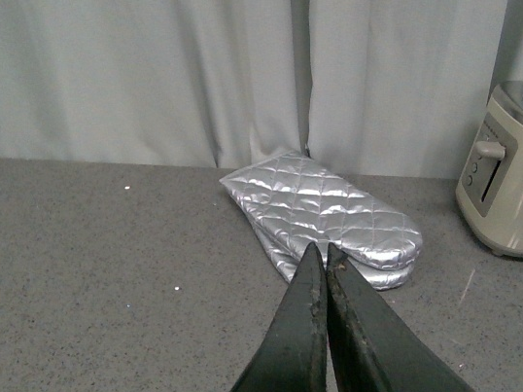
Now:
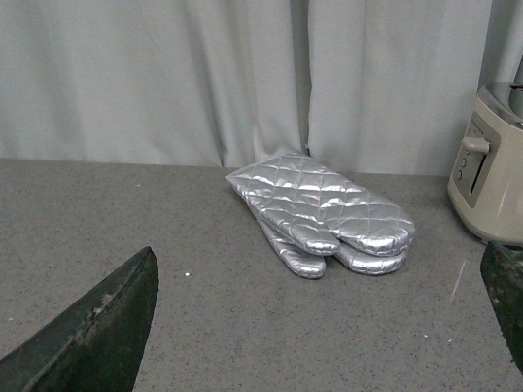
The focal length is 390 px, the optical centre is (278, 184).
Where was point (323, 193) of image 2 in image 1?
[323, 198]
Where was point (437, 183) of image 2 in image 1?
[445, 187]
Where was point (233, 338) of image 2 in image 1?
[226, 363]
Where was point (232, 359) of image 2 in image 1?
[224, 387]
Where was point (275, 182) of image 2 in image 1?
[272, 186]
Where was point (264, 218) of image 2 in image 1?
[261, 226]
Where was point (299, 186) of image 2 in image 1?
[298, 190]
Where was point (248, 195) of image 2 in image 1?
[243, 200]
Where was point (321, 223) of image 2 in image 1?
[321, 232]
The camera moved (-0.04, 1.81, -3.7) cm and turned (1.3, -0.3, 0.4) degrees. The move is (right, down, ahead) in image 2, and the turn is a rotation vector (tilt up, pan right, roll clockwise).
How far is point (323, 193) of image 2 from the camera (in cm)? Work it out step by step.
Same point in image 1: (323, 198)
Lens distortion: small
With the camera's turn undone = (323, 198) rotated by (-1.3, 0.3, -0.4) degrees = (325, 207)
Parallax in y = 207 − 193 = 14 px
Pixels from centre = 207 − 184 = 23 px
Depth = (focal length × move down − pixels from centre × move ahead) / parallax = (390 × 1.81 − 23 × (-3.7)) / 14 = (705.9 − (-85.1)) / 14 = 791 / 14 = 56.5 cm
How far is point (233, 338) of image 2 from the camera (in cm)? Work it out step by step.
Same point in image 1: (226, 363)
Lens distortion: small
With the camera's turn undone = (226, 363) rotated by (-1.3, 0.3, -0.4) degrees = (229, 374)
Parallax in y = 374 − 338 = 36 px
Pixels from centre = 374 − 184 = 190 px
Depth = (focal length × move down − pixels from centre × move ahead) / parallax = (390 × 1.81 − 190 × (-3.7)) / 36 = (705.9 − (-703)) / 36 = 1408.9 / 36 = 39.1 cm
